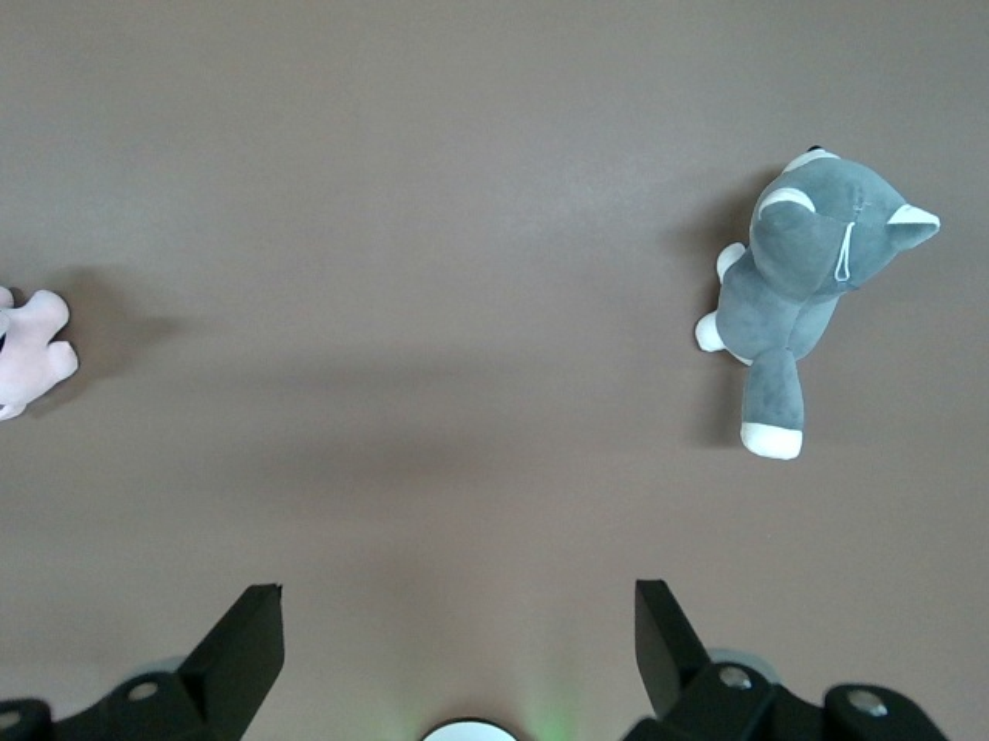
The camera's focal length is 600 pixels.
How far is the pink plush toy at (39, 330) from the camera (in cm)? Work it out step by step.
Physical size ≈ 10.9 cm
Opposite edges: (39, 290), (39, 395)
Size in pixels = 395 - 290 = 105 px
Depth = focal length * physical size / size in pixels = 600 * 10.9 / 105 = 62.3 cm
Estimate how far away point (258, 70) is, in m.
0.59
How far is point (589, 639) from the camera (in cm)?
69.4
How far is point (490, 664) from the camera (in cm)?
70.3
